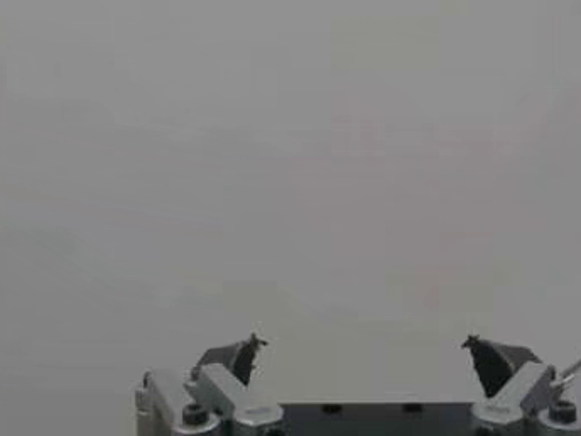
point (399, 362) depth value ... 68.1 cm
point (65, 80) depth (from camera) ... 70.2 cm
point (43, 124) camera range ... 69.8 cm
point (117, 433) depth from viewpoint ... 67.6 cm
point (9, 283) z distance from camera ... 68.7 cm
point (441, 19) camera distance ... 73.4 cm
